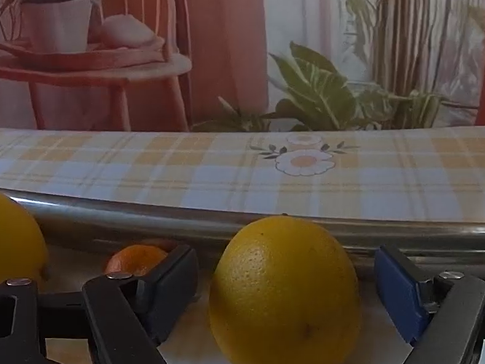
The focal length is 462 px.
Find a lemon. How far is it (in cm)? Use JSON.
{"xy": [284, 297], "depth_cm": 13.5}
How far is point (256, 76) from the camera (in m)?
0.616
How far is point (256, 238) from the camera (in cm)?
14.9
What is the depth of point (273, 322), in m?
0.132
